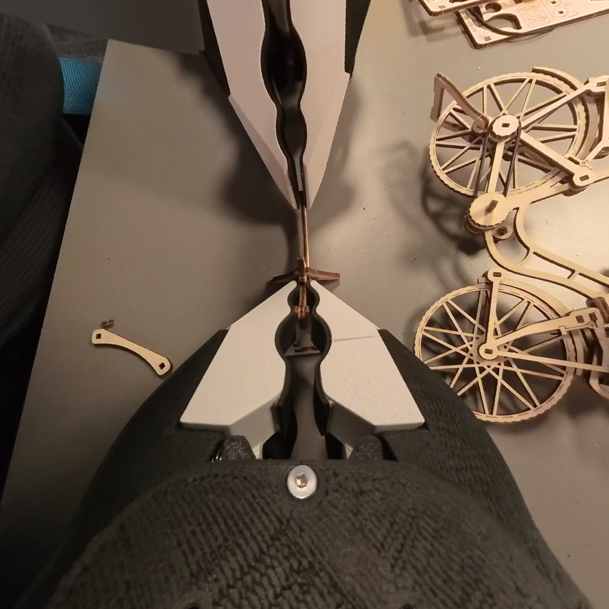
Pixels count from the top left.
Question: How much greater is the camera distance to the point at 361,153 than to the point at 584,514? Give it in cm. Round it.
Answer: Around 6 cm

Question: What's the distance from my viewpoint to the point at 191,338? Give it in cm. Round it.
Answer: Around 15 cm

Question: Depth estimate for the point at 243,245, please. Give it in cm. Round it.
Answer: Around 17 cm

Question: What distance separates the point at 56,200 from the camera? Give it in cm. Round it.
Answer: Around 21 cm

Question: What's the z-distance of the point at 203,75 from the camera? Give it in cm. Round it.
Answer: Around 21 cm

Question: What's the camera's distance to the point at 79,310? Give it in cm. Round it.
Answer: Around 17 cm

